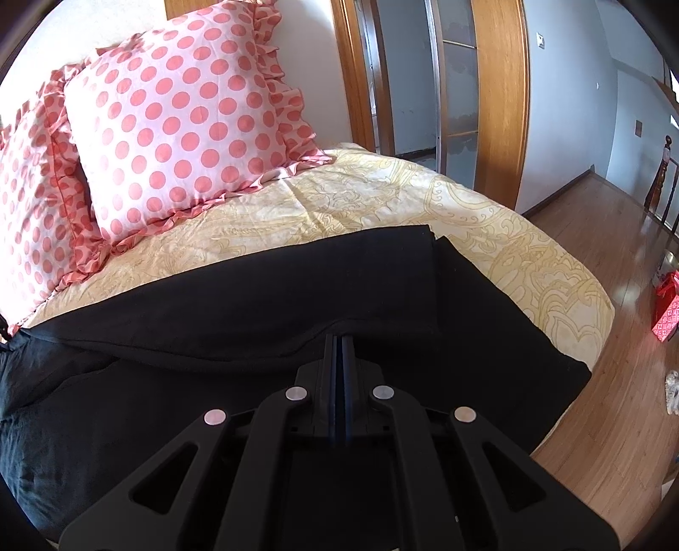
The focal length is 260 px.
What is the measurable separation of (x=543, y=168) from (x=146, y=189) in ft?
6.43

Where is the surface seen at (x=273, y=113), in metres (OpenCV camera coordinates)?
(-0.107, -0.264, 0.356)

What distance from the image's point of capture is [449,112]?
101.9 centimetres

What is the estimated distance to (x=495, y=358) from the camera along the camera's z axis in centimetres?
13.1

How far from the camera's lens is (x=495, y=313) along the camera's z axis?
0.508ft

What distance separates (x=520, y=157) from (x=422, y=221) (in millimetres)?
1290

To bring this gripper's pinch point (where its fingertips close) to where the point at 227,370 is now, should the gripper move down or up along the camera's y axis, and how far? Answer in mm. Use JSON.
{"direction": "down", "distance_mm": 23}

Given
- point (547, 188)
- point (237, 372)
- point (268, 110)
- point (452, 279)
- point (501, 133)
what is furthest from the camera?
point (547, 188)

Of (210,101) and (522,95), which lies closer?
(210,101)

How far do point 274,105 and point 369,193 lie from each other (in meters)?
0.26

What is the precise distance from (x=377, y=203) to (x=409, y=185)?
0.188ft

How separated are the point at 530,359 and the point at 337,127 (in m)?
0.61

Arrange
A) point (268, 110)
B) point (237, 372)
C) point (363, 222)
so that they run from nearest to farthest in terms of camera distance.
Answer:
point (237, 372)
point (363, 222)
point (268, 110)

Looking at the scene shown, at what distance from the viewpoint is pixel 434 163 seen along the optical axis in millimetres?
2250

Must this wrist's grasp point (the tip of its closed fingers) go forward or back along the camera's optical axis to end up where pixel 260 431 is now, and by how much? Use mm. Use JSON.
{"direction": "back", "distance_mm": 70}

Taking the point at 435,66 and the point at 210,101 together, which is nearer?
the point at 210,101

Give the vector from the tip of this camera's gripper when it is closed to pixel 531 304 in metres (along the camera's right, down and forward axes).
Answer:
(0.146, -0.014, 0.030)

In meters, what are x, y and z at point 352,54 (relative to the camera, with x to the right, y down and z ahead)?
(0.032, -0.524, 0.451)

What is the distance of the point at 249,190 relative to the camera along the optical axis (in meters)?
0.37

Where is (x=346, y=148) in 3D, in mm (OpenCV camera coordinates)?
(14, -248, 465)

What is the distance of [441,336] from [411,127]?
2.54 meters

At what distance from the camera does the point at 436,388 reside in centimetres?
12.5

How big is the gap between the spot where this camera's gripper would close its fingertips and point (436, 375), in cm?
5.6

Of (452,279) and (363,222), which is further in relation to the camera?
(363,222)

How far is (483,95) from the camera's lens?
95.9 cm

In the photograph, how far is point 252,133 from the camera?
338 mm

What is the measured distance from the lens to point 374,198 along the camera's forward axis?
0.29m
